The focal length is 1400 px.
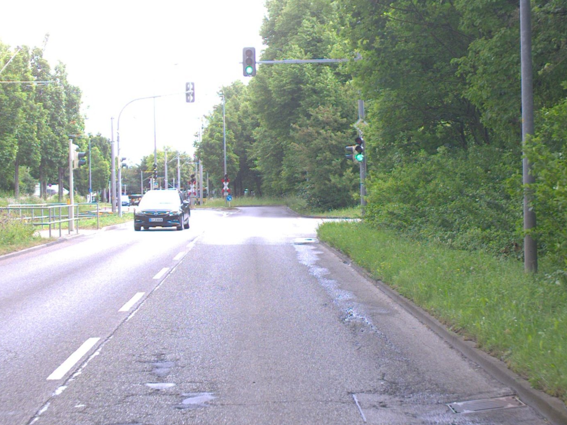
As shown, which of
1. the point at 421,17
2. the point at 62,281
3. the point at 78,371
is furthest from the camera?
the point at 421,17

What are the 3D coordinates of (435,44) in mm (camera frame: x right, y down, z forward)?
(3450, -3796, 31790)

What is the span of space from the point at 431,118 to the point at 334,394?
27358 mm

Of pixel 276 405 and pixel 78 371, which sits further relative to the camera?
pixel 78 371

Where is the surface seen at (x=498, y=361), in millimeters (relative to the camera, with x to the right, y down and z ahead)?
(1796, 1232, 11673)

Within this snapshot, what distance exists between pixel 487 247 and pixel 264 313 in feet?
21.9

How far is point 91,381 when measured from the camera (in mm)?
11106

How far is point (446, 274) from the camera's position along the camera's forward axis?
60.6 ft

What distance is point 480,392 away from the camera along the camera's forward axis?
35.2 feet

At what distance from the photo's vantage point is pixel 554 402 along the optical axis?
367 inches

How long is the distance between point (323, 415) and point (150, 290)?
38.1 ft

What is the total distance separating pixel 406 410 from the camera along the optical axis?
9923mm

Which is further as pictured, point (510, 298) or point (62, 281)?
point (62, 281)

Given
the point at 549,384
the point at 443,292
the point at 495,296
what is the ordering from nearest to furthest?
the point at 549,384 → the point at 495,296 → the point at 443,292

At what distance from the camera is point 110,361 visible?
1238cm

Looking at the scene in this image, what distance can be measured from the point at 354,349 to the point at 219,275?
11.1 metres

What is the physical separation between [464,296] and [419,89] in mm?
15444

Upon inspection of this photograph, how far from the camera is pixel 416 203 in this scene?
3199cm

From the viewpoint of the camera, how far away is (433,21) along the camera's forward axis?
32.9 meters

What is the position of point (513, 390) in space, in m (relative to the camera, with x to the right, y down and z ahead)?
(1.74, 1.34, 10.59)

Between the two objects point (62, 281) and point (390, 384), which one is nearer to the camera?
point (390, 384)

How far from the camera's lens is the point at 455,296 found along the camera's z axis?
51.2ft

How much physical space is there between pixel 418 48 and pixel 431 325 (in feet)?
50.8
